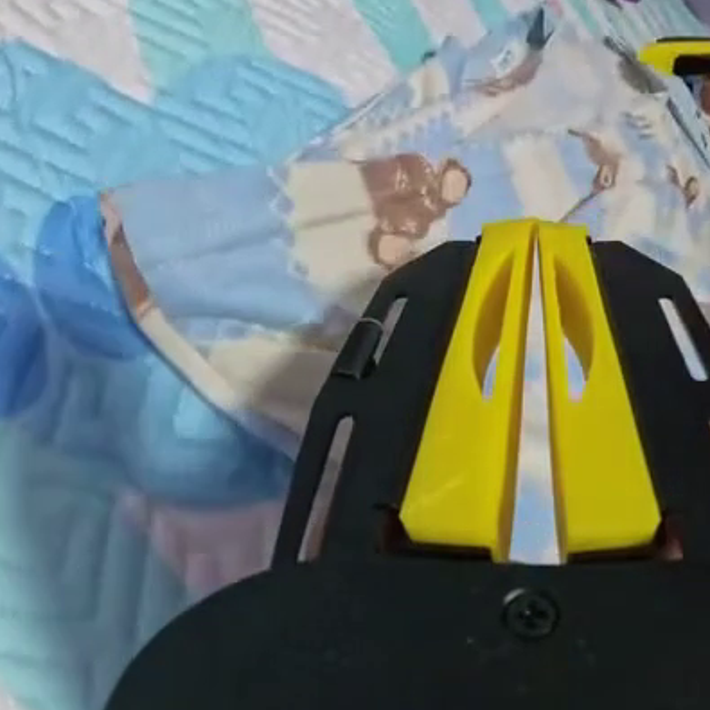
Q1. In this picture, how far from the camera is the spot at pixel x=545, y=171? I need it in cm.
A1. 29.6 cm

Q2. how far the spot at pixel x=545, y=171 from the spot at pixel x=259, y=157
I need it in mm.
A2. 189 mm

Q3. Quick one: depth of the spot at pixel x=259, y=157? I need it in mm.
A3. 212 mm

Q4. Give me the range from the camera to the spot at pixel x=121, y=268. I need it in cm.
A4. 16.7 cm

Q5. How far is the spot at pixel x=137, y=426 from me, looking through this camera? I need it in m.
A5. 0.156 m

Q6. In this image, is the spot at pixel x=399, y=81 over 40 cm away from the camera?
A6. no

